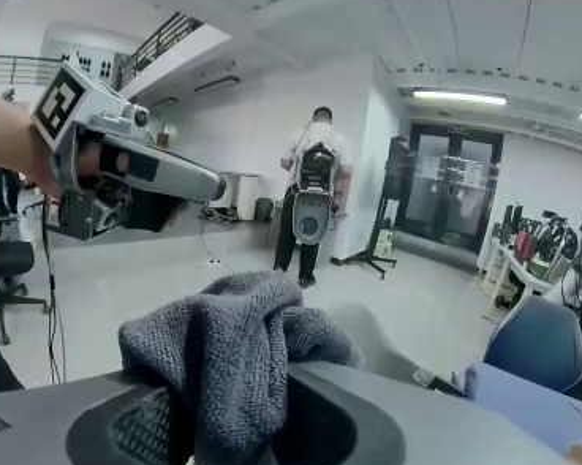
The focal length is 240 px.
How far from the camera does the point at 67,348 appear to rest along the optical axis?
94.3 cm

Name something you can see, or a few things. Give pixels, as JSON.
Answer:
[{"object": "cloth", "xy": [233, 374]}]

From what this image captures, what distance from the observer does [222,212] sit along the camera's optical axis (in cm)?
369.4

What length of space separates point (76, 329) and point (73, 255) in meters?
0.845

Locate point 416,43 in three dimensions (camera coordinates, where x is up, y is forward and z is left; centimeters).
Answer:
(231.1, 249.4, -166.6)

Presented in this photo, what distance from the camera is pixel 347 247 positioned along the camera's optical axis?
11.879 feet

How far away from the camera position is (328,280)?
2.845 meters

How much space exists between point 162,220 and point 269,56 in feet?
13.993

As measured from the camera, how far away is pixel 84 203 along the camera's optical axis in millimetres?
154

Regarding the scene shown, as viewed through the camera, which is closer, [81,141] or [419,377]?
[81,141]

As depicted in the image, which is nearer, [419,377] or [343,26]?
[419,377]

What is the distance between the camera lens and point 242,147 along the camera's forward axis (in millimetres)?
4272

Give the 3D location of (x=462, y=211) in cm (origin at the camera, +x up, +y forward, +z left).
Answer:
(43.7, 458.4, -351.8)

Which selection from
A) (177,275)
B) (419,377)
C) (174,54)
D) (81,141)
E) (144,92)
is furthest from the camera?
(144,92)

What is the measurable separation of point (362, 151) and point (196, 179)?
3357 millimetres

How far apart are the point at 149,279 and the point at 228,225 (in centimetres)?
151.9

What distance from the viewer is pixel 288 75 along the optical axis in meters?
3.583

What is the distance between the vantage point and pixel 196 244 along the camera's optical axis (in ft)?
8.656
